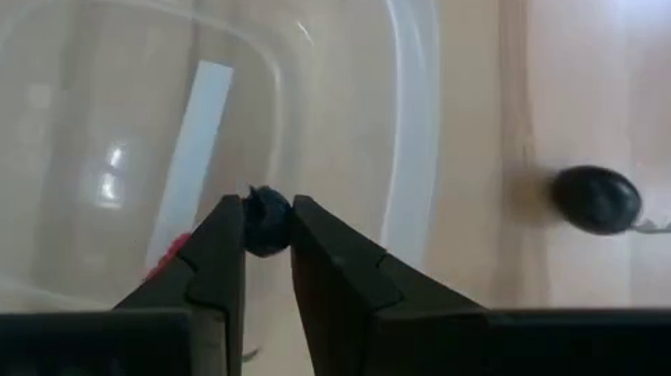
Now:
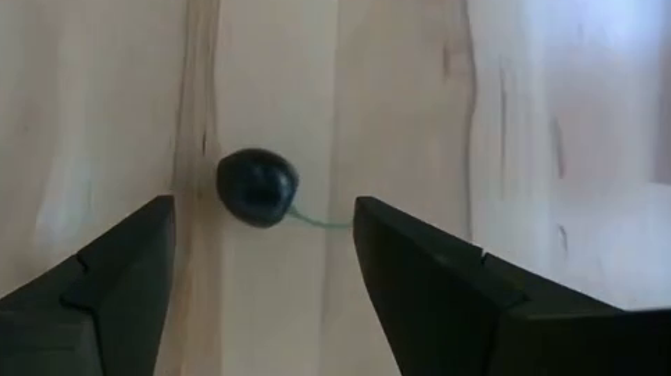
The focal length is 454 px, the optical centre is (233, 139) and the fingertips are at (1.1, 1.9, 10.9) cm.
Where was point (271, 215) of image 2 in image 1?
[616, 226]
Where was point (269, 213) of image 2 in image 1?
[614, 223]
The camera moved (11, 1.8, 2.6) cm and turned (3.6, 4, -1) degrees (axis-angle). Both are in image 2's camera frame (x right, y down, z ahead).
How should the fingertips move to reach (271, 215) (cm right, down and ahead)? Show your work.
Same point in image 1: (616, 226)
Lens distortion: small
Without the rotation = (616, 226) rotated by (-3.6, -4, 1) degrees = (568, 257)
Parallax in x = 568 - 271 = 297 px
Pixels from centre = 568 - 233 = 335 px
Depth = (focal length × move right - pixels from centre × move ahead) / parallax = (454 × 11 - 335 × 2.6) / 297 = (4994 - 871) / 297 = 4123 / 297 = 13.9 cm
Right of the camera = (x - centre x) × depth / focal length = (271 - 233) × 13.9 / 454 = 1.2 cm
Down from the camera = (y - centre y) × depth / focal length = (215 - 139) × 13.9 / 454 = 2.3 cm
Offset = (right, down, depth) - fingertips = (1.2, 2.3, 13.9) - (1.1, 1.9, 10.9) = (0.1, 0.4, 3.0) cm
Is that point where the fingertips would close? no
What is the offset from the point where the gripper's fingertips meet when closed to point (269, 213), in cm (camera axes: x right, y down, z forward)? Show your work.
Same point in image 1: (614, 223)
Lens distortion: small
Without the rotation = (614, 223) rotated by (-3.6, -4, 1) degrees = (566, 254)
Parallax in x = 566 - 269 = 297 px
Pixels from centre = 566 - 233 = 333 px
Depth = (focal length × move right - pixels from centre × move ahead) / parallax = (454 × 11 - 333 × 2.6) / 297 = (4994 - 865.8) / 297 = 4128.2 / 297 = 13.9 cm
Right of the camera = (x - centre x) × depth / focal length = (269 - 233) × 13.9 / 454 = 1.1 cm
Down from the camera = (y - centre y) × depth / focal length = (213 - 139) × 13.9 / 454 = 2.3 cm
Offset = (right, down, depth) - fingertips = (1.1, 2.3, 13.9) - (1.1, 1.9, 10.9) = (0.0, 0.4, 3.0) cm
Is that point where the fingertips would close? no
